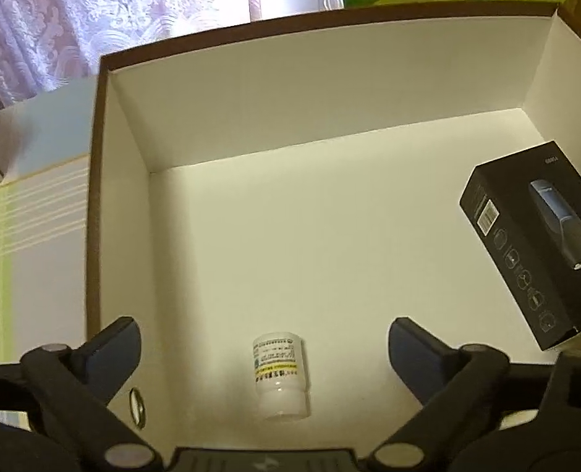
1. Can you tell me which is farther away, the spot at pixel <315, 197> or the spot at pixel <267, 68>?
the spot at pixel <315, 197>
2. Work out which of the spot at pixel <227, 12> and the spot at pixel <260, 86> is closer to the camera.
the spot at pixel <260, 86>
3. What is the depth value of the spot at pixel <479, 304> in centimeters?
approx. 28.6 cm
